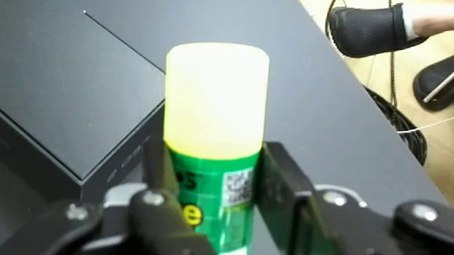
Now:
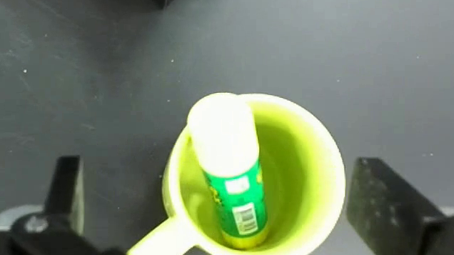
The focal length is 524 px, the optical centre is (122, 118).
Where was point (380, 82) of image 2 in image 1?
out of view
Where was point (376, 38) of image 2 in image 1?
out of view
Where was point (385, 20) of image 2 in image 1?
hidden
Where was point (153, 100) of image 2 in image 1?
out of view
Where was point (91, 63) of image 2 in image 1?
out of view
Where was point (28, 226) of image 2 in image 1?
on the gripper
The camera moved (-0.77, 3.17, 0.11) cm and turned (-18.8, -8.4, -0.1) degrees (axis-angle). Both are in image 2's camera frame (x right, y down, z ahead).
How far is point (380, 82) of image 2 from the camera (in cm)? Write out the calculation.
Match in image 1: out of view, so can't triangulate
Estimated depth ≈ 36.4 cm
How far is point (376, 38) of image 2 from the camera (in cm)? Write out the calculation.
Match in image 1: out of view, so can't triangulate
Estimated depth ≈ 37.0 cm
